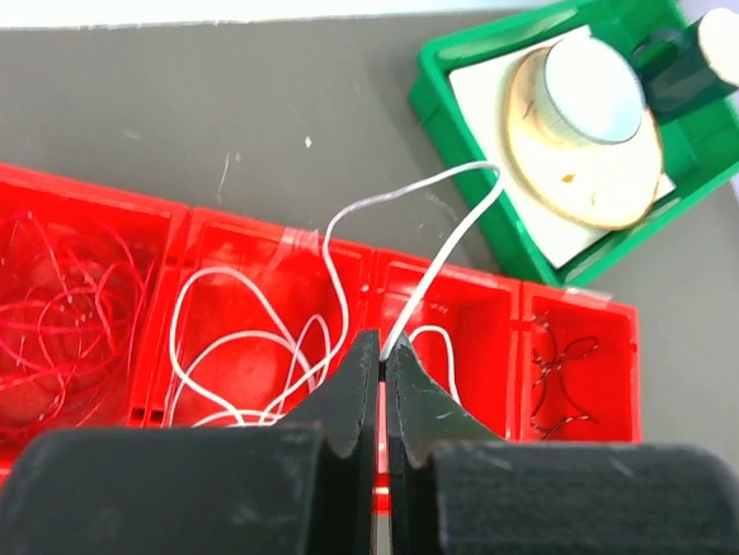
In the real scene, pixel [60, 423] and pixel [67, 9] are separated by 12.1 inches, point to point.
Pixel [601, 354] and pixel [99, 32] sit about 19.2 inches from each other.
The scene depth at pixel [395, 15] is 19.3 inches.
For pixel [530, 36] versus pixel [99, 32], the deeper object is pixel [530, 36].
From the camera's viewpoint, the closer of pixel [60, 423] and pixel [67, 9] is pixel [60, 423].
Relative to the camera, pixel [555, 328] sits at a depth of 18.1 inches.
Pixel [601, 354] sits 16.8 inches from the camera.
